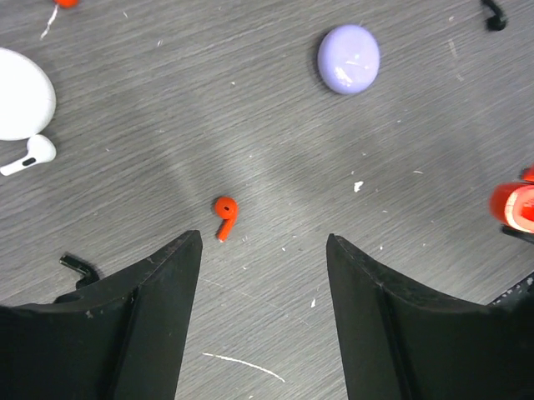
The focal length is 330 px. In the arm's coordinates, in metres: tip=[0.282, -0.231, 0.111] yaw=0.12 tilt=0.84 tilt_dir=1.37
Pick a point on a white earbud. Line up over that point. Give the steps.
White earbud: pixel (42, 149)
Spot straight below the gripper: (223, 213)
Gap right in the image ≈ -0.109 m
Gap up in the image ≈ 0.042 m
Image right, in the arm's axes = (cos(yaw), sin(yaw)) = (cos(0.12), sin(0.12)) = (0.993, 0.120)
Image up, in the arm's axes = (-sin(yaw), cos(yaw)) = (-0.120, 0.993)
Move = gap right · image right + gap up · image up = -0.109 · (0.993, 0.120) + 0.042 · (-0.120, 0.993) = (-0.113, 0.029) m
New position = tip + move = (0.282, -0.231) + (-0.113, 0.029) = (0.169, -0.202) m
Distance to move = √((-0.113)² + 0.029²) = 0.117 m
Lined up before moving (within 0.02 m)? 0.117 ≥ 0.02, so no
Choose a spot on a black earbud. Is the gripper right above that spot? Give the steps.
Black earbud: pixel (496, 22)
Spot straight below the gripper: (223, 213)
Gap right in the image ≈ 0.250 m
Gap up in the image ≈ 0.165 m
Image right, in the arm's axes = (cos(yaw), sin(yaw)) = (cos(0.12), sin(0.12)) = (0.993, 0.120)
Image up, in the arm's axes = (-sin(yaw), cos(yaw)) = (-0.120, 0.993)
Move = gap right · image right + gap up · image up = 0.250 · (0.993, 0.120) + 0.165 · (-0.120, 0.993) = (0.228, 0.194) m
New position = tip + move = (0.282, -0.231) + (0.228, 0.194) = (0.510, -0.037) m
Distance to move = √(0.228² + 0.194²) = 0.299 m
Lined up (within 0.02 m)? 0.299 ≥ 0.02, so no
